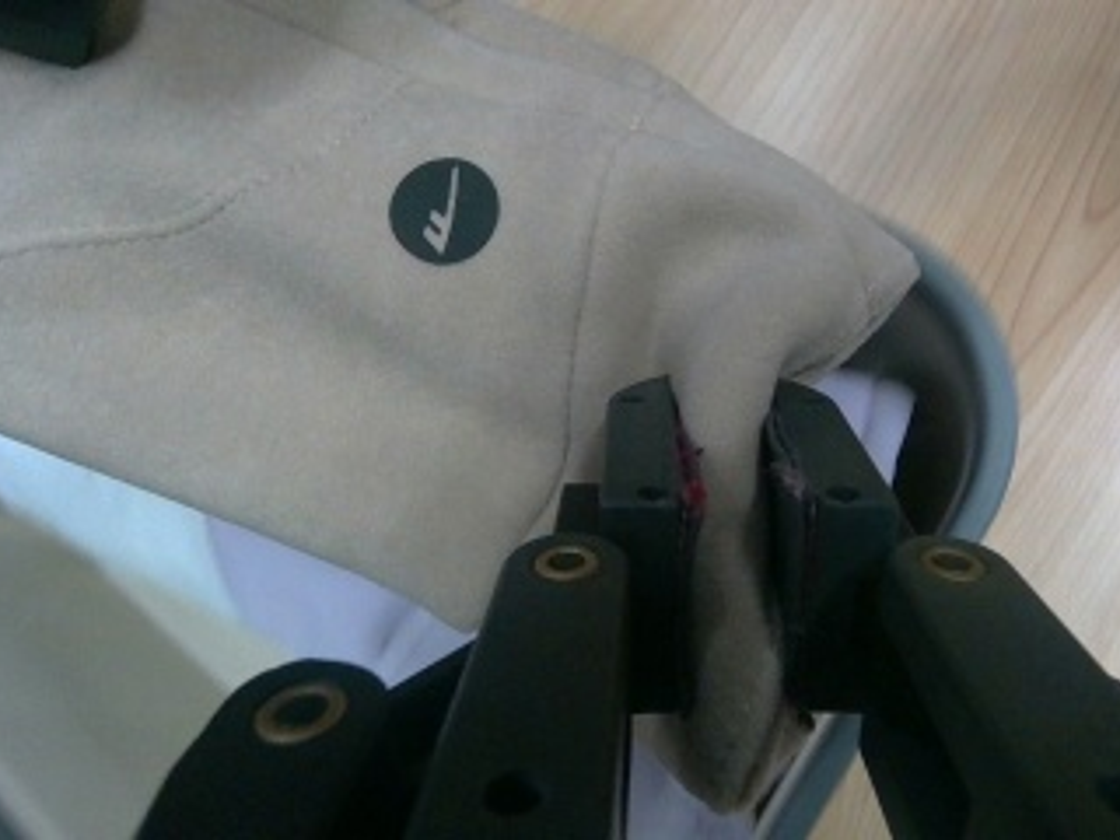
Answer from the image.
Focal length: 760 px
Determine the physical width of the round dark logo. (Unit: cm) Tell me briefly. Close to 2.1 centimeters.
